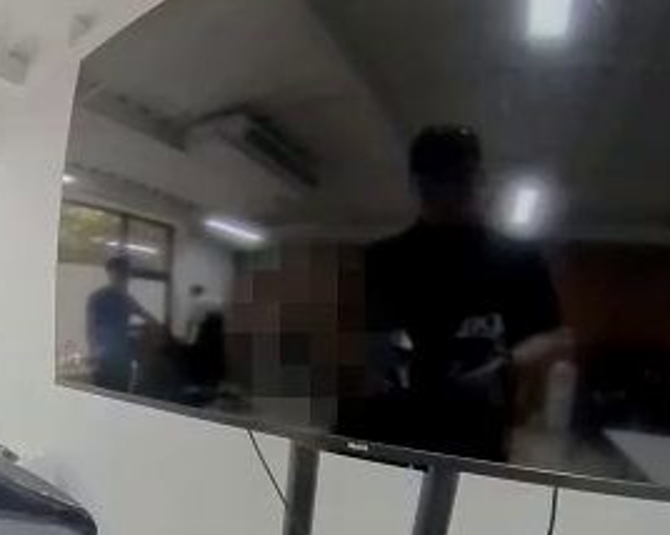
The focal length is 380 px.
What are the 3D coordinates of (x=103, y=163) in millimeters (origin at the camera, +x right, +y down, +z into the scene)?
(-395, -203, 601)

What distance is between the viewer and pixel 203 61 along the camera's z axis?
1.764 feet

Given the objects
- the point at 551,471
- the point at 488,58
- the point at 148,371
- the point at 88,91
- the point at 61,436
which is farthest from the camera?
the point at 61,436

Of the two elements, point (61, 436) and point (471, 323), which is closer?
point (471, 323)

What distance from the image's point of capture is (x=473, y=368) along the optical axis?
334 millimetres

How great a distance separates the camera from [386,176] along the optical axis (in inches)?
15.84

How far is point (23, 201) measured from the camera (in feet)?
5.714

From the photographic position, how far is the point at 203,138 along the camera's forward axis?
50.9cm

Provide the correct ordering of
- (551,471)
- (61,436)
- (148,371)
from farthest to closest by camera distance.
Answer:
(61,436)
(148,371)
(551,471)

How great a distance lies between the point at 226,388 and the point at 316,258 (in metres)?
0.189

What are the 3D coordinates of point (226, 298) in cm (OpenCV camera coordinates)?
(-13.2, 3.6, 45.0)

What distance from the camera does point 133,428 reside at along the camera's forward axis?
116.6 cm

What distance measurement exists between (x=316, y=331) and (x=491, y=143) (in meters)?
0.253

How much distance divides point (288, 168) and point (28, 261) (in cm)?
193.8

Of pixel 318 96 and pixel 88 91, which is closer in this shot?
pixel 318 96

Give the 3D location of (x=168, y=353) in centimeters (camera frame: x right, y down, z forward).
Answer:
(-22.5, 11.2, 47.2)

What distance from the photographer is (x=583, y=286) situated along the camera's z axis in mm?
316

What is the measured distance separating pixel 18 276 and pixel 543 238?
90.53 inches

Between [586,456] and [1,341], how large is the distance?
8.397 feet

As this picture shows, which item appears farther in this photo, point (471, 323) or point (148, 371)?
point (148, 371)

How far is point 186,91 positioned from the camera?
21.30 inches

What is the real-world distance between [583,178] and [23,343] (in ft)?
7.361

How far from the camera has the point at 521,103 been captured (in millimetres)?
365
